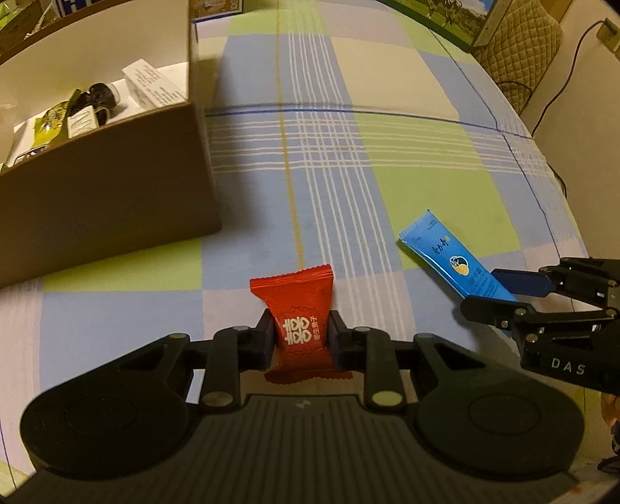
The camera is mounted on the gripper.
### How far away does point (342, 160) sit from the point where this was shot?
0.25 m.

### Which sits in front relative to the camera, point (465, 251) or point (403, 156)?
Point (465, 251).

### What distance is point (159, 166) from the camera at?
0.12 m.

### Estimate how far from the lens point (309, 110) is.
0.27 m.

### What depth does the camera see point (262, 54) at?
0.30 m.

